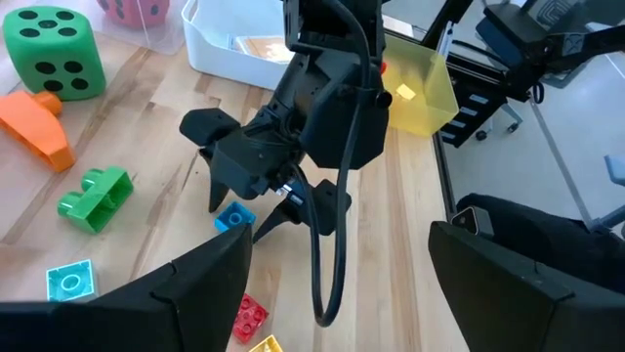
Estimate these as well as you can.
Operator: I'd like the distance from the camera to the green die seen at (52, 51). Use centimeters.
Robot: 34.0 centimeters
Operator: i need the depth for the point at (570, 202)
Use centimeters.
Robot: 200.8 centimeters
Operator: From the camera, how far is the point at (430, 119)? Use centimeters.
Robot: 52.9 centimeters
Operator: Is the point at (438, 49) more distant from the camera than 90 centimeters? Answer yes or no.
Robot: no
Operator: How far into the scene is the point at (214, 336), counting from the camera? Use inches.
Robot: 3.0 inches
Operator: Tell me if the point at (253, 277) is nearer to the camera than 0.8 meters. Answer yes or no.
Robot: yes
